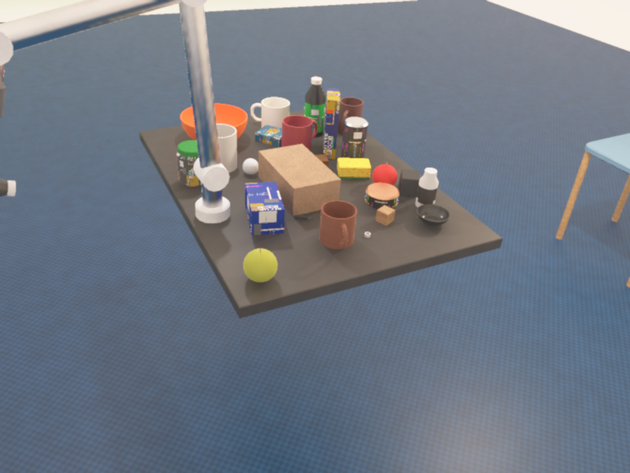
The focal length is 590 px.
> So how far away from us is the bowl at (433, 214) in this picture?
Roughly 1.47 m.
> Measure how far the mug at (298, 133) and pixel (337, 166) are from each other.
Roughly 0.15 m.
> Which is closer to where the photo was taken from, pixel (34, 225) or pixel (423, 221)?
Pixel (423, 221).
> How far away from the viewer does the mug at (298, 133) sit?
Roughly 1.67 m.
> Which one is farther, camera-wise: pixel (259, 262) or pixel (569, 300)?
Pixel (569, 300).
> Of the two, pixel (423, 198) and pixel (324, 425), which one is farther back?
Pixel (324, 425).
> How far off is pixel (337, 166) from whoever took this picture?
Roughly 1.64 m.
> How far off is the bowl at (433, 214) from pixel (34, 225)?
Roughly 1.82 m.
